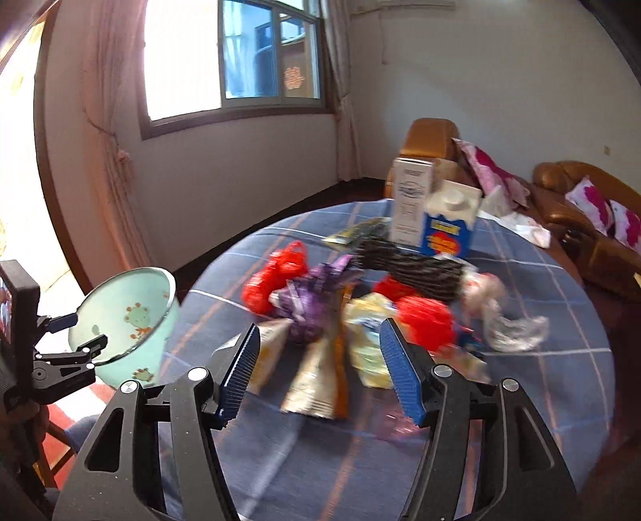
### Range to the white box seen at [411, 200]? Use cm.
33.4cm

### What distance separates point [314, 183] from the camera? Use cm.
219.1cm

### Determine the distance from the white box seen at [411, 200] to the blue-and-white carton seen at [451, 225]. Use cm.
7.0cm

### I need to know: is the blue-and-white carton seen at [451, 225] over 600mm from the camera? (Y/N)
N

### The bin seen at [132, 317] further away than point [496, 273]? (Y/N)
Y

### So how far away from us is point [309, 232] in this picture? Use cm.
40.5cm

